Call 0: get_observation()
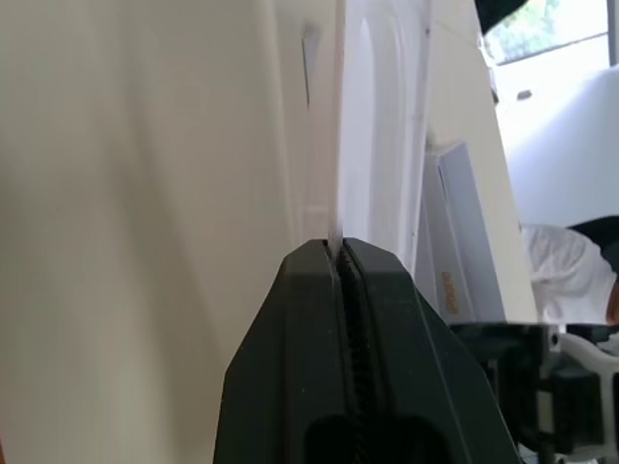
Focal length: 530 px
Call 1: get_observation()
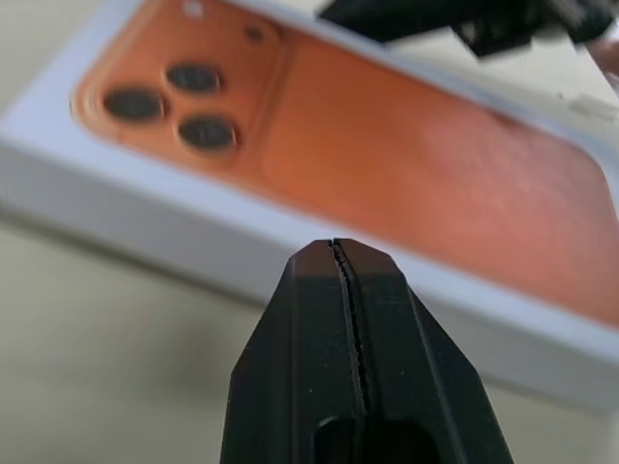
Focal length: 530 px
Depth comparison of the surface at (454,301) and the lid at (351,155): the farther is the lid at (351,155).
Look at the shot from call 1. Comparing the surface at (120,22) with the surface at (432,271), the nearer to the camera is the surface at (432,271).
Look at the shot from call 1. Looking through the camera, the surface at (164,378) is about 12 centimeters away.
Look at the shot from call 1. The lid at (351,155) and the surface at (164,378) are 7 centimeters apart.
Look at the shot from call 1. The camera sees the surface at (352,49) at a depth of 18 centimeters.
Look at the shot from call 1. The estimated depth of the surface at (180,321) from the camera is 13 centimeters.
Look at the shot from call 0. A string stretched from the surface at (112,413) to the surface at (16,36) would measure 10 centimeters.
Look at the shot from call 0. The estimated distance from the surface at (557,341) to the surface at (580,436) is 5 centimeters.
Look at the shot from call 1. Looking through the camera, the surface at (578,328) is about 13 centimeters away.
